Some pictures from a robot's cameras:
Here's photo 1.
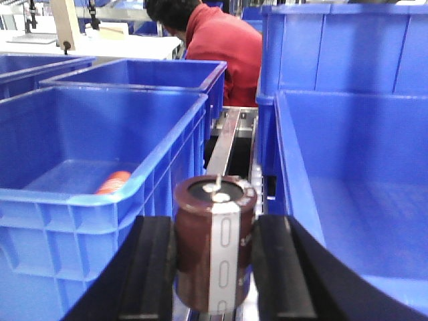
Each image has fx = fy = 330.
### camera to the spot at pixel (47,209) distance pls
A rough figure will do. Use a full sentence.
In camera coordinates, the spot at pixel (47,209) has a depth of 25 centimetres.

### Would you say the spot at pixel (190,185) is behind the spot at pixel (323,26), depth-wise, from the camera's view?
no

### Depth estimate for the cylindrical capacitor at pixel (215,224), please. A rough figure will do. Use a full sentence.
Relative to the camera, the cylindrical capacitor at pixel (215,224) sits at a depth of 10 centimetres.

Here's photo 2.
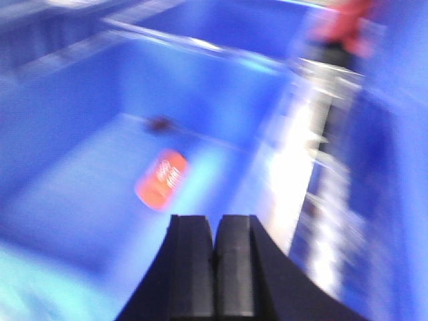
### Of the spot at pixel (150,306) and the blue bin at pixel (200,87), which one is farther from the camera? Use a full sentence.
Between the blue bin at pixel (200,87) and the spot at pixel (150,306), the one lying at greater depth is the blue bin at pixel (200,87).

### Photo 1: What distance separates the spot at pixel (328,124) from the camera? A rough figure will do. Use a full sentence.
The distance between the lens and the spot at pixel (328,124) is 60 centimetres.

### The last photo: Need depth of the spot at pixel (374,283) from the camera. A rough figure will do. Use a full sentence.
From the lens, the spot at pixel (374,283) is about 36 centimetres away.

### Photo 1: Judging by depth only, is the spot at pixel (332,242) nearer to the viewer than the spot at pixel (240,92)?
yes

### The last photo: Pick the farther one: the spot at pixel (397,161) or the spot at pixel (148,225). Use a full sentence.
Of the spot at pixel (397,161) and the spot at pixel (148,225), the more distant from the viewpoint is the spot at pixel (148,225).

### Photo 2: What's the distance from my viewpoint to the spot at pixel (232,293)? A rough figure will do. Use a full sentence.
The range from the camera to the spot at pixel (232,293) is 9 centimetres.

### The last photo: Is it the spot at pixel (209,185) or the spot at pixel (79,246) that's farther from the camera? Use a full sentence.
Depth comparison of the spot at pixel (209,185) and the spot at pixel (79,246): the farther is the spot at pixel (209,185).

